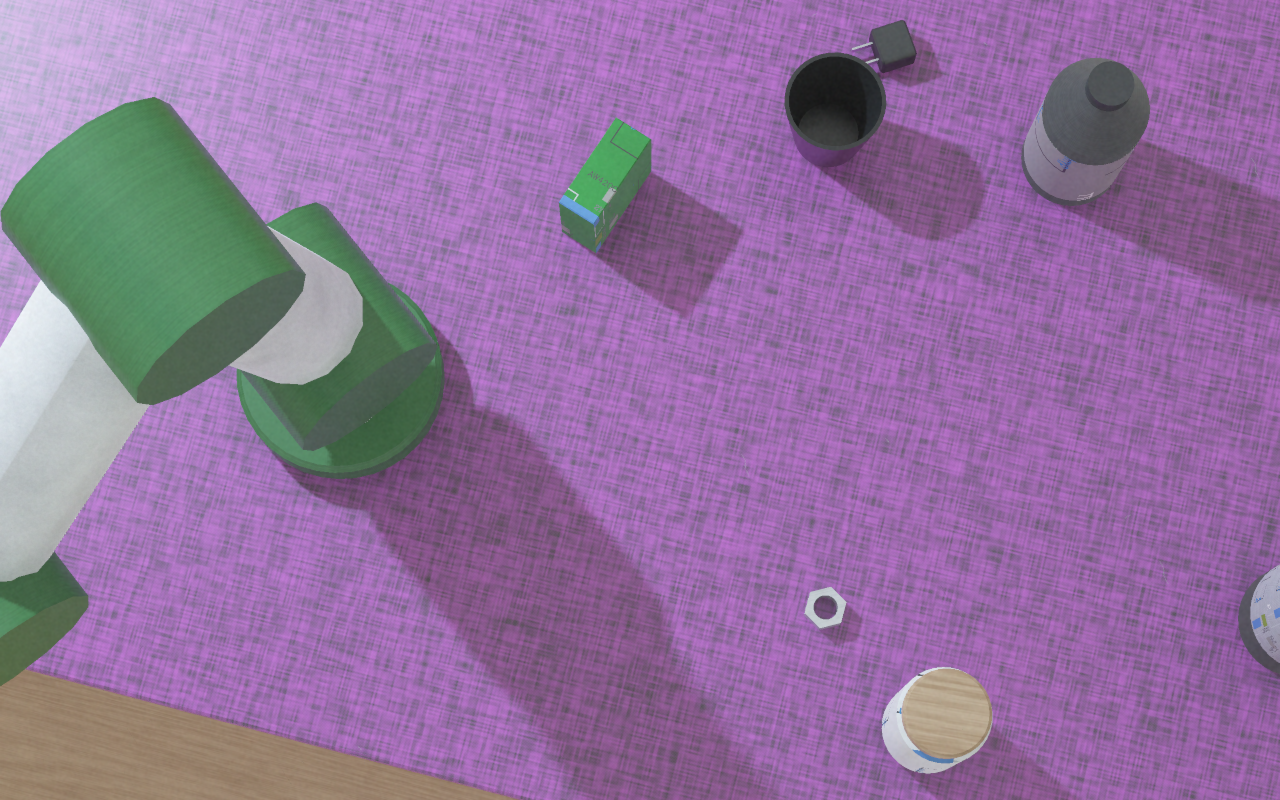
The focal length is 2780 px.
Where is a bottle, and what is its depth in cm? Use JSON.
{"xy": [1085, 131], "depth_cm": 183.5}
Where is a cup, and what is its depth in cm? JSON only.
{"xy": [834, 107], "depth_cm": 198.2}
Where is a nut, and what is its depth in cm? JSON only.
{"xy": [834, 598], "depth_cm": 190.6}
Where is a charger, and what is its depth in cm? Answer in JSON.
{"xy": [890, 46], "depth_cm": 197.0}
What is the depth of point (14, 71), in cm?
199.2
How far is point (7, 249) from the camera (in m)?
1.968
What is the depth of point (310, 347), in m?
1.643
